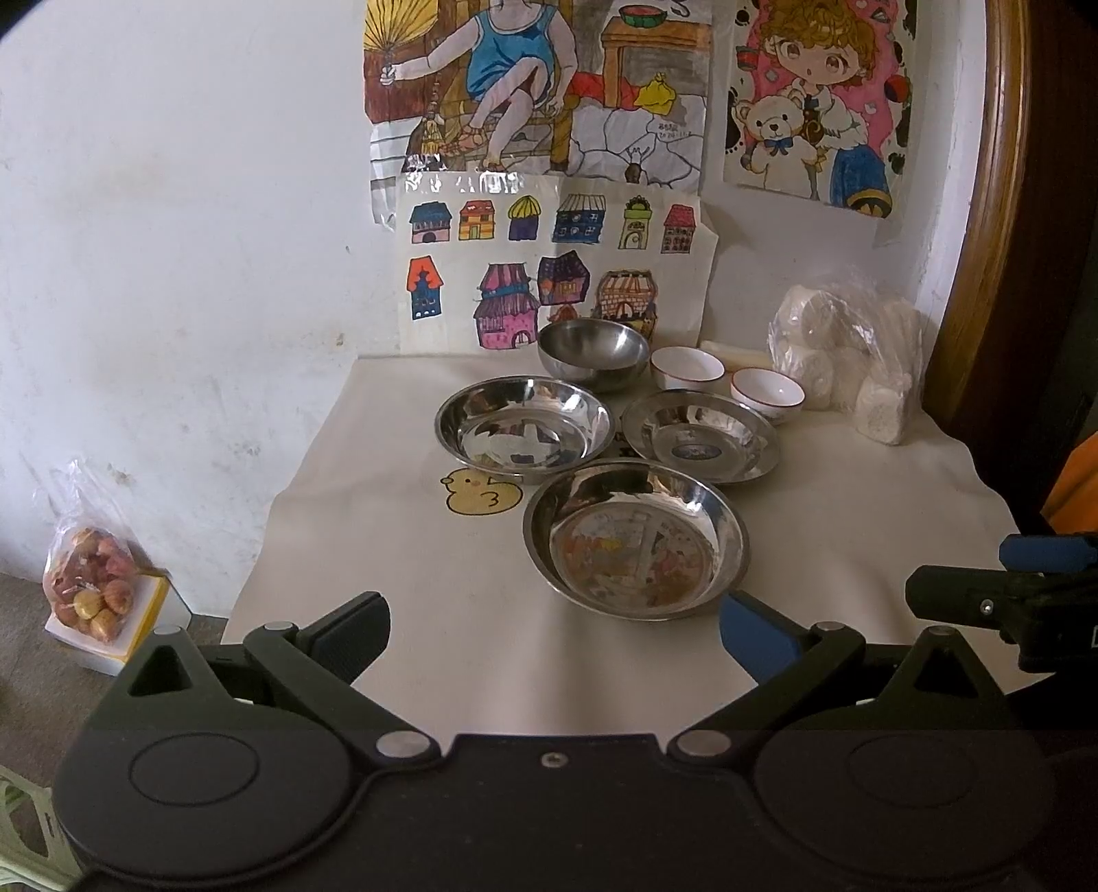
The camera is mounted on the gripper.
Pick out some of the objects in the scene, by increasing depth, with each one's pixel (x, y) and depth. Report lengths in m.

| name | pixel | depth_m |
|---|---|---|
| deep stainless steel bowl | [631, 539] | 0.396 |
| colorful drawing on paper | [471, 492] | 0.444 |
| colorful drawing on paper | [596, 88] | 0.445 |
| deep stainless steel bowl | [521, 429] | 0.519 |
| deep stainless steel bowl | [714, 439] | 0.521 |
| colorful drawing on paper | [430, 222] | 0.532 |
| colorful drawing on paper | [476, 217] | 0.534 |
| colorful drawing on paper | [524, 214] | 0.535 |
| colorful drawing on paper | [637, 213] | 0.538 |
| colorful drawing on paper | [580, 218] | 0.542 |
| white bowl | [773, 394] | 0.560 |
| colorful drawing on paper | [425, 284] | 0.582 |
| white bowl | [673, 368] | 0.586 |
| colorful drawing on paper | [563, 280] | 0.589 |
| deep stainless steel bowl | [598, 355] | 0.591 |
| colorful drawing on paper | [628, 298] | 0.605 |
| colorful drawing on paper | [506, 315] | 0.615 |

